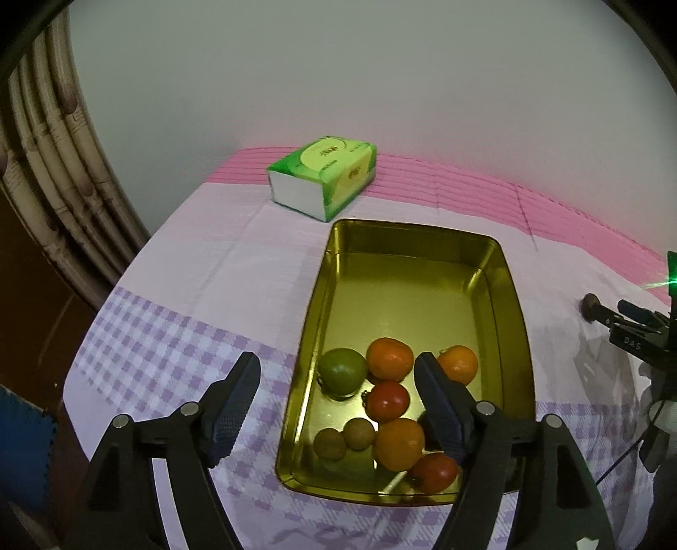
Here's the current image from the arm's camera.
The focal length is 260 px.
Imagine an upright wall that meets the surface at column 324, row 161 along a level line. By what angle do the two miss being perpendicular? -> 4°
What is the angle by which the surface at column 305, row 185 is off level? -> 86°
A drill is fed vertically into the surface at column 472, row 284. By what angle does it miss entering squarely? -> 1°
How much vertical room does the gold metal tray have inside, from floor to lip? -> 1.7 in
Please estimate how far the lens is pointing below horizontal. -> 51°
